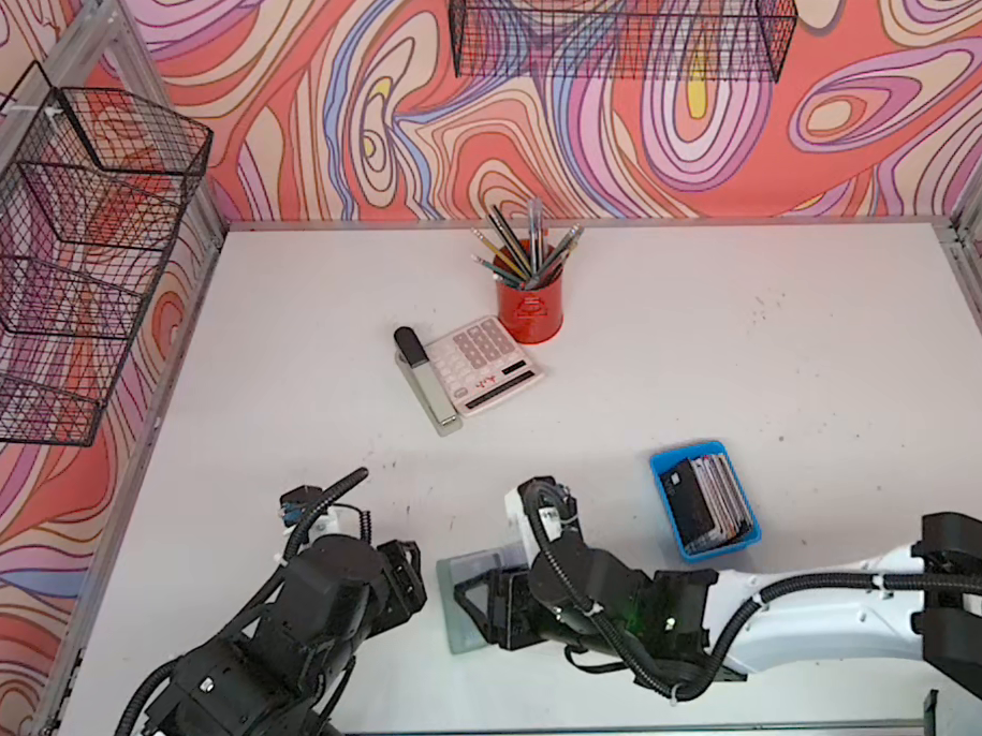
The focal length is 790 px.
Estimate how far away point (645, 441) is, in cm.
99.6
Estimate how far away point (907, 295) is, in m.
1.157
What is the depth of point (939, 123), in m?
1.162
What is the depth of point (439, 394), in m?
0.998
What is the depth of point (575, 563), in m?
0.616
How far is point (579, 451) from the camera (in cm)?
99.7
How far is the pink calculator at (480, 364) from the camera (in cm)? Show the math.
Edges: (441, 384), (519, 345)
Real size ≈ 11.7 cm
Size in pixels = √((519 − 441)² + (384 − 345)²) = 87 px
Distance = focal length × real size ÷ size in pixels = 790 × 11.7 ÷ 87 = 106.2 cm
